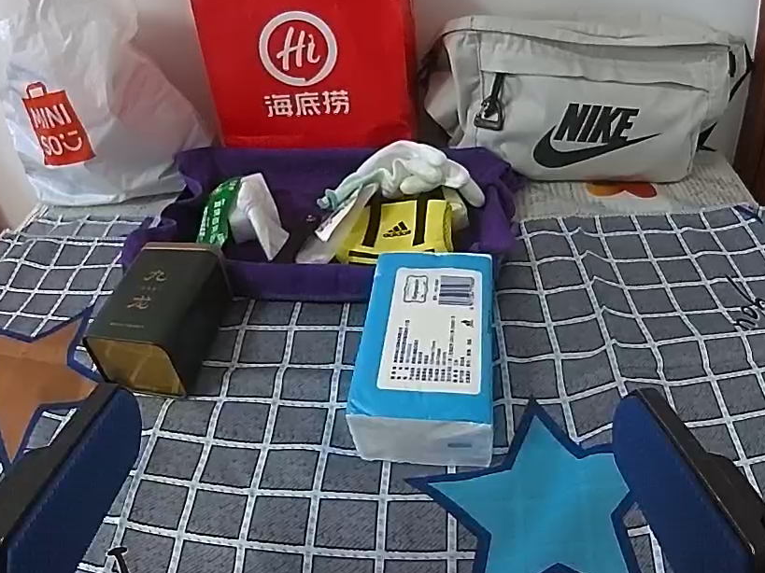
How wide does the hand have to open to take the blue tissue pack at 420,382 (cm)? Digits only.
8.7
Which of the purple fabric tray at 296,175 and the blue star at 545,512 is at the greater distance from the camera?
purple fabric tray
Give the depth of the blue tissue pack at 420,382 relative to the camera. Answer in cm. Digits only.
34.8
